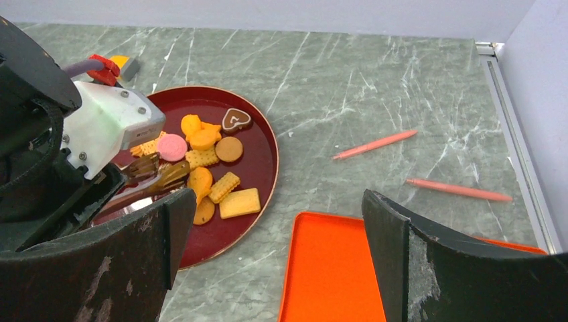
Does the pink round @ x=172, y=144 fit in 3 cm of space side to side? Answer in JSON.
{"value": false}
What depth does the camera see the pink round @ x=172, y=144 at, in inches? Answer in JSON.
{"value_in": 17.5}
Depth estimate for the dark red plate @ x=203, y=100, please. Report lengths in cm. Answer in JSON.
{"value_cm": 50.3}
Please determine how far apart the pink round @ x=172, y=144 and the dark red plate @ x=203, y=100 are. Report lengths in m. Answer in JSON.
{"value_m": 0.102}
